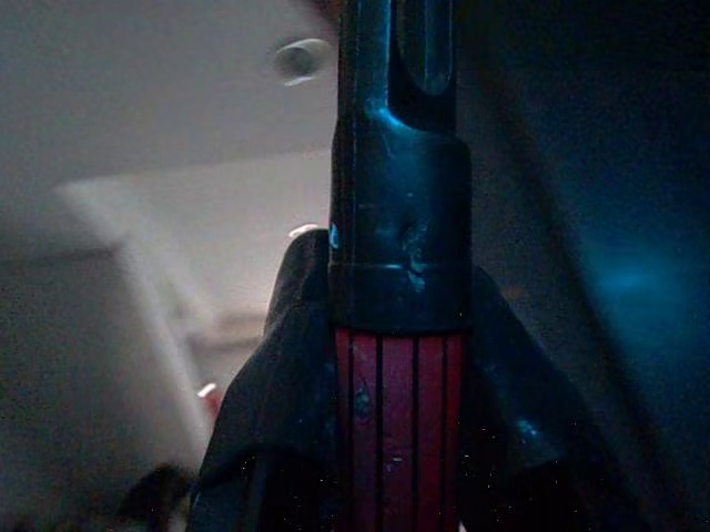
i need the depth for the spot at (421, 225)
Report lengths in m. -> Roughly 0.061 meters.
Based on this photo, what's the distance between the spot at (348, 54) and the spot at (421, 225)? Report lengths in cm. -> Approximately 2.6 centimeters.
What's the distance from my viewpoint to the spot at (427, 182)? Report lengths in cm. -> The spot at (427, 182) sits about 6.1 centimeters away.
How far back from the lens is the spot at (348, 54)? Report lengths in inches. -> About 2.5 inches.
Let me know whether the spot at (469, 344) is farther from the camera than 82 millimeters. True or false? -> false
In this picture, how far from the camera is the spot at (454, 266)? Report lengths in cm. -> It's 6.3 centimeters away.
